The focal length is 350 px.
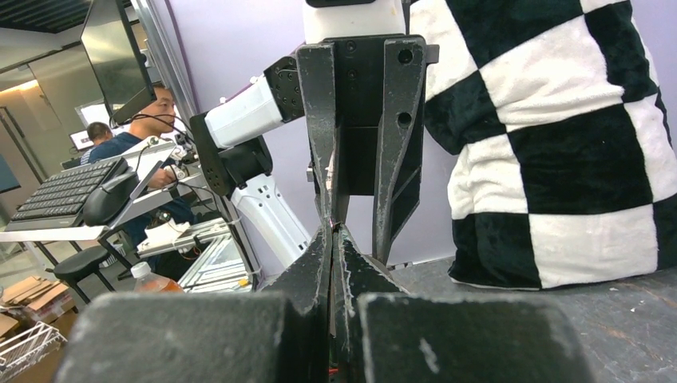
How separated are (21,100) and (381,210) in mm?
5151

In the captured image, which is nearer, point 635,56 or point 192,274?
point 635,56

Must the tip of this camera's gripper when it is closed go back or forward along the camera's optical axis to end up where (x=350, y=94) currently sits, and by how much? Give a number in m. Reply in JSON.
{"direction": "forward", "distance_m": 0.057}

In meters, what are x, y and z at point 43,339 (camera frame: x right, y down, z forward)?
(-1.817, 0.910, 2.122)

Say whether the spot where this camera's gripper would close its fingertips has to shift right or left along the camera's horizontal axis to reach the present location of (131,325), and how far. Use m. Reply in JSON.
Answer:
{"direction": "left", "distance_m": 0.017}

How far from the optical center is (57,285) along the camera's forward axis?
2500 mm

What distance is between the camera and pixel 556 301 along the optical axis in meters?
0.55

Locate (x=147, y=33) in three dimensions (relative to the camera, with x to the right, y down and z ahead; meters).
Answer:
(-0.371, -0.313, 0.670)

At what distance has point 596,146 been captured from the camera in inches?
19.22

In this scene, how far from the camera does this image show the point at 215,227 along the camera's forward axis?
131.0 cm

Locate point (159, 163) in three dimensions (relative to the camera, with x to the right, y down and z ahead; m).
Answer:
(-0.285, -0.046, 0.551)

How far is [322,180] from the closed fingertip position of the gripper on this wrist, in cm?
4.2

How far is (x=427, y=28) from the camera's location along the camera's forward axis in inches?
21.41

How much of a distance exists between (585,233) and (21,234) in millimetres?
936

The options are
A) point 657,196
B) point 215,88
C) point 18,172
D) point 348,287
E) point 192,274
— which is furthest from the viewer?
point 18,172

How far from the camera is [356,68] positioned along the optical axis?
19.8cm

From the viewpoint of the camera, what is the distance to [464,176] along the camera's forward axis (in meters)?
0.63

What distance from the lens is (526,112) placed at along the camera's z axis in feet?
1.69

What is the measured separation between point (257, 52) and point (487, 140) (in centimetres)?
46.9

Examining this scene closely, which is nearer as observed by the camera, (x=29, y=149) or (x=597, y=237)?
(x=597, y=237)

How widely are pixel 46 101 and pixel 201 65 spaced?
4.37 meters

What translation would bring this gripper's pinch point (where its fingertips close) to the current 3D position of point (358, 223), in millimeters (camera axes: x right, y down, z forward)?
(53, 56, 682)

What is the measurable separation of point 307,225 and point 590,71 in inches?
24.18

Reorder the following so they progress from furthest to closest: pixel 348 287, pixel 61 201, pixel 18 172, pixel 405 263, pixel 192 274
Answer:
pixel 18 172, pixel 192 274, pixel 405 263, pixel 61 201, pixel 348 287

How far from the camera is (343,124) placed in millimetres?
210

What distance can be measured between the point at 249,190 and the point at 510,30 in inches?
17.37

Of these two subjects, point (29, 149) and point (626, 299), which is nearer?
point (626, 299)
